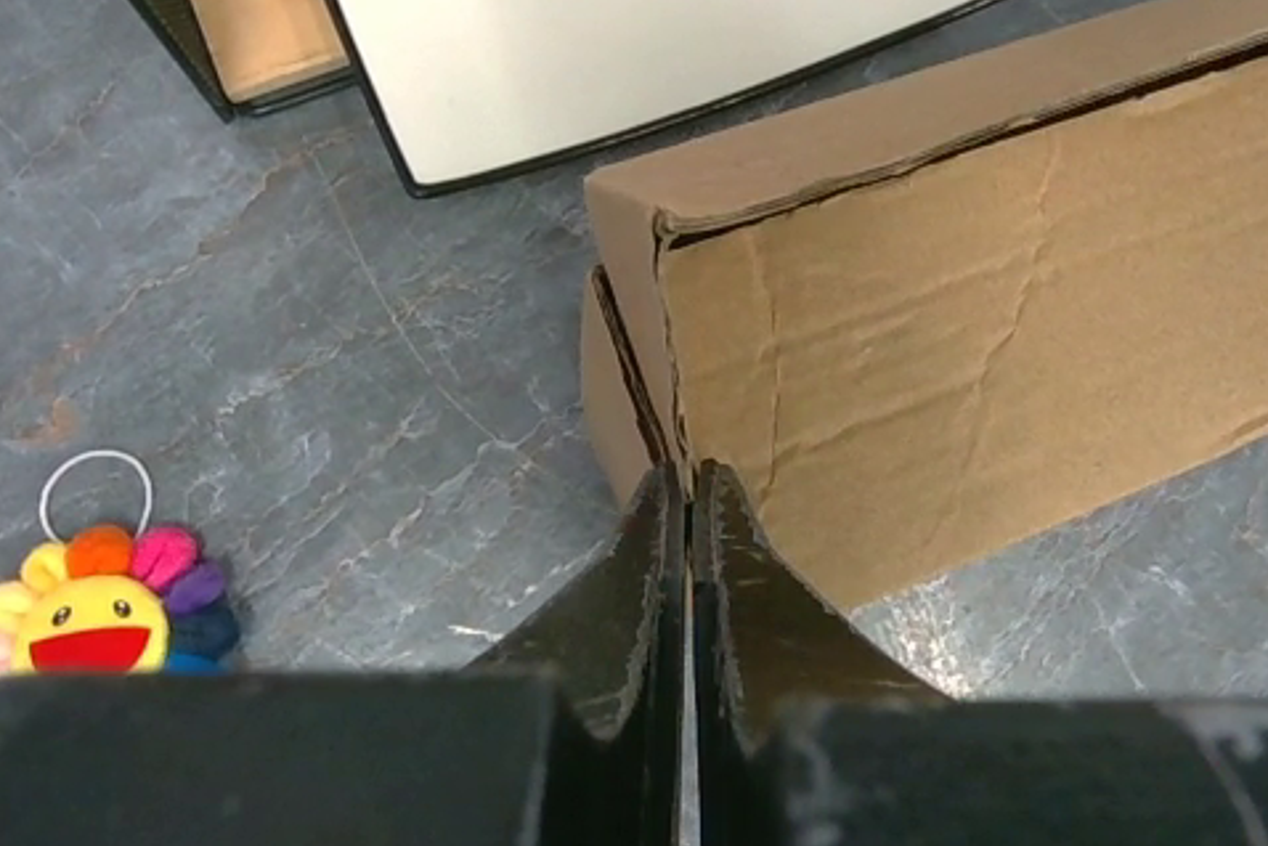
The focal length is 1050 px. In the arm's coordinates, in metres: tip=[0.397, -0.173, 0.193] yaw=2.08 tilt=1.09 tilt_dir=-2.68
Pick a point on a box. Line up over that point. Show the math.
Box: at (1240, 200)
Where the gripper would land: (646, 543)
Offset right in the picture ≈ 0.088 m
Offset up in the picture ≈ 0.047 m
Picture right, in the arm's axes = (cos(yaw), sin(yaw)) = (cos(2.08), sin(2.08)) = (-0.487, 0.873)
Picture up, in the arm's axes = (-sin(yaw), cos(yaw)) = (-0.873, -0.487)
Move = offset right × picture right + offset up × picture up = 0.088 × (-0.487, 0.873) + 0.047 × (-0.873, -0.487) = (-0.084, 0.054) m
New position = tip + move = (0.397, -0.173) + (-0.084, 0.054) = (0.313, -0.119) m
Length of the move = √((-0.084)² + 0.054²) = 0.100 m
Already lined up (within 0.02 m)? 0.100 ≥ 0.02, so no
